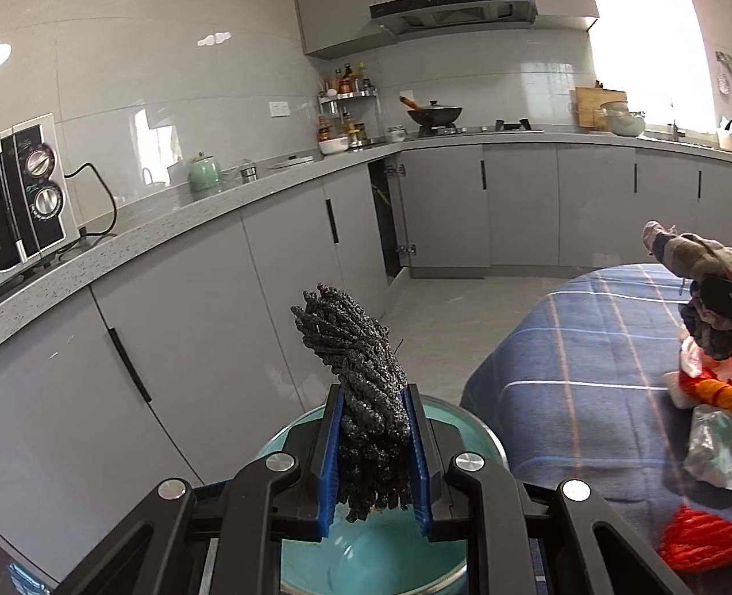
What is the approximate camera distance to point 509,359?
1.136 feet

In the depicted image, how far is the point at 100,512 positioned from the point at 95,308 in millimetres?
349

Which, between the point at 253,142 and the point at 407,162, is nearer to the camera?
the point at 253,142

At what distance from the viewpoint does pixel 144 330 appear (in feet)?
1.735

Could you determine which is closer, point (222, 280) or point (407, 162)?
point (222, 280)

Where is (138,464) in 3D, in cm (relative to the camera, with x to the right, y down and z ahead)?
(-40.9, 29.4, 48.7)

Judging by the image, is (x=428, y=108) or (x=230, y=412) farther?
(x=428, y=108)

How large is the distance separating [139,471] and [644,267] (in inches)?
37.36

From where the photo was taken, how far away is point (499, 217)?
1.725 metres

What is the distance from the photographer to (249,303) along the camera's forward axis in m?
0.794

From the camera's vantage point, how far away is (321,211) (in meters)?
1.082

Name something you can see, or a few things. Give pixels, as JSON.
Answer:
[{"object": "teal bowl", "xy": [371, 557]}, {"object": "striped cloth", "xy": [698, 252]}]

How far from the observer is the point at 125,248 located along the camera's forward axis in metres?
0.470

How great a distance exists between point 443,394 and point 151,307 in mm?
954

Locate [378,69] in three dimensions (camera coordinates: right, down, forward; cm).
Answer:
(7.8, -154.9, 204.9)

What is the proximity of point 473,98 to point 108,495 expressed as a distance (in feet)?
8.155

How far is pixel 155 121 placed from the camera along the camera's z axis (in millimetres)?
1037

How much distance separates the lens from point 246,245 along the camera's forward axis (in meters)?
0.777
